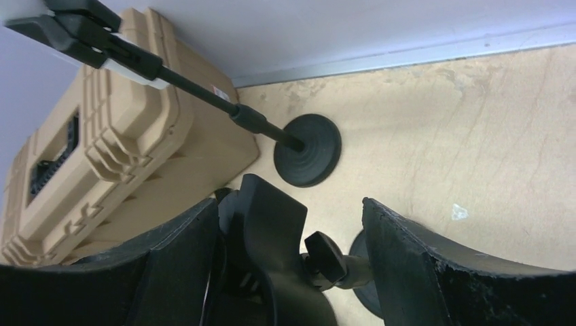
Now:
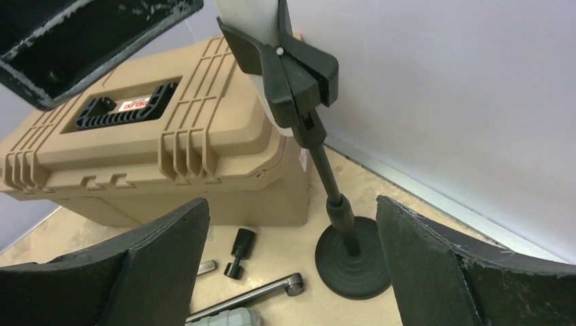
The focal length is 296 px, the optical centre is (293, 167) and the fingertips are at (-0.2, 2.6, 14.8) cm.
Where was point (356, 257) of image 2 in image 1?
[303, 150]
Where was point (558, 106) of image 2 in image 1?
out of view
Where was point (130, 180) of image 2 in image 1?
[93, 204]
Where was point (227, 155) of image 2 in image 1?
[140, 134]
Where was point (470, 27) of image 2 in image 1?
out of view
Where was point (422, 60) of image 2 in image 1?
out of view
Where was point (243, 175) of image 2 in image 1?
[158, 140]
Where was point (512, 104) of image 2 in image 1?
out of view
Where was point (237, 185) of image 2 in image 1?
[165, 152]
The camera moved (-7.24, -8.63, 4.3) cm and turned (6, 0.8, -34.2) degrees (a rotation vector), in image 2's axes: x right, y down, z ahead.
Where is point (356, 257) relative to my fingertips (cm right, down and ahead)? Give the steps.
Match in image 1: (303, 150)
Lens distortion: small
Without the rotation = (303, 150) rotated by (-6, -0.8, 34.2) degrees = (298, 187)
Disparity in y = 187 - 257 = -70 px
Pixels from centre = 187 - 167 = 20 px
Depth = (focal length * move down - pixels from centre * move ahead) / disparity = (296 * (-8.63) - 20 * 4.3) / (-70) = (-2554.48 - 86) / (-70) = -2640.48 / (-70) = 37.7 cm
Right of the camera ≈ 8.1 cm
Down from the camera ≈ 11.6 cm
From the fingertips = (right, down, depth) - fingertips = (8.1, 11.6, 37.7) - (-0.2, 2.6, 14.8) = (8.3, 9.0, 22.9) cm
Between the fingers? no
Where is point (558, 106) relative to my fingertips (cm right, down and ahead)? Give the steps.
Match in image 1: out of view, so can't triangulate
Depth ≈ 21.9 cm
Right of the camera ≈ 19.9 cm
Down from the camera ≈ -4.6 cm
From the fingertips = (right, down, depth) - fingertips = (19.9, -4.6, 21.9) - (-0.2, 2.6, 14.8) = (20.1, -7.2, 7.1) cm
Between the fingers? no
